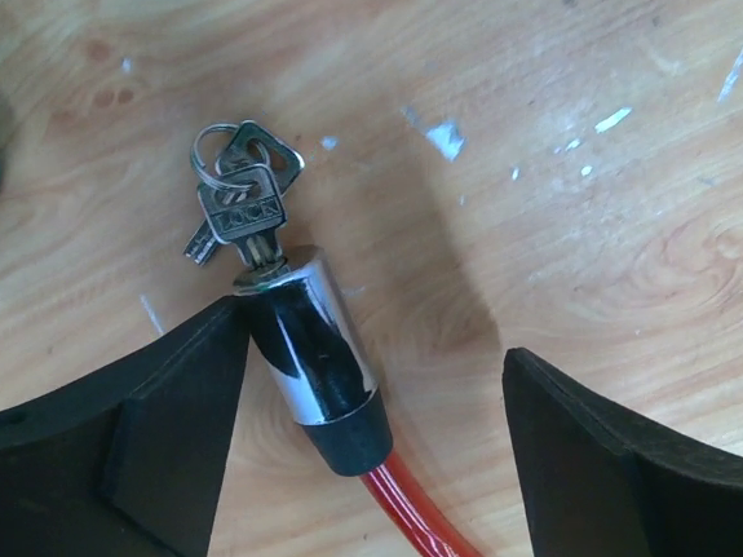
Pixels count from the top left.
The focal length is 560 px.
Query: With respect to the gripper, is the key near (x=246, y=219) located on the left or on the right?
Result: Left.
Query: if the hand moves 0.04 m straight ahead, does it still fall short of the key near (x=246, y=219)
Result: Nope.
